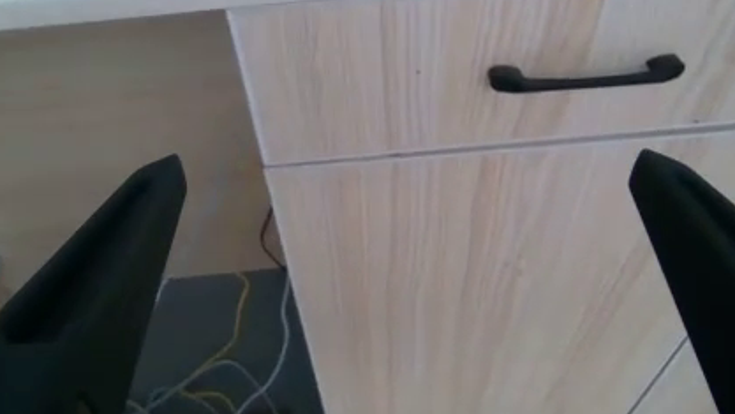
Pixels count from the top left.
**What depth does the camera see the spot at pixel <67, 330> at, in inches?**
3.1 inches or so.

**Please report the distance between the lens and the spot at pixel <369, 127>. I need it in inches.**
It's roughly 16.7 inches from the lens.

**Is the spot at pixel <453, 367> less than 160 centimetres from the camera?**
yes

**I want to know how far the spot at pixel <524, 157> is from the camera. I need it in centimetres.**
Maybe 47.4 centimetres.

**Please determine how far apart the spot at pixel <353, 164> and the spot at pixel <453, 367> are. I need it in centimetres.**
The distance is about 37.8 centimetres.

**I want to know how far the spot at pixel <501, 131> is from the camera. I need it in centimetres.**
Close to 44.5 centimetres.

